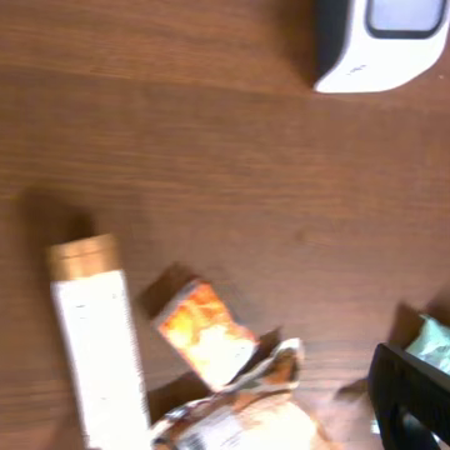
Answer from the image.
To grab the small orange packet located at (213, 341), do I steer left or right?
right

To grab the gold cap located at (83, 258), do I steer left or right?
left

Determine the axial distance between the fingertips and the gold cap located at (83, 258).
16.7 cm

I need the approach-axis distance from the fingertips to the small orange packet located at (213, 341).
17.4 cm

